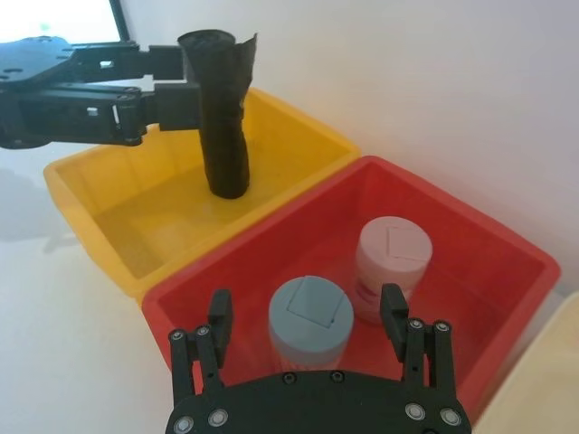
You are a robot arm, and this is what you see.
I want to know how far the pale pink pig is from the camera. I don't see a pale pink pig.
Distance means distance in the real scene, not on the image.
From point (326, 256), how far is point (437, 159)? About 134 millimetres
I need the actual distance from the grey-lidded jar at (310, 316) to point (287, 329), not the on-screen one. About 14 millimetres
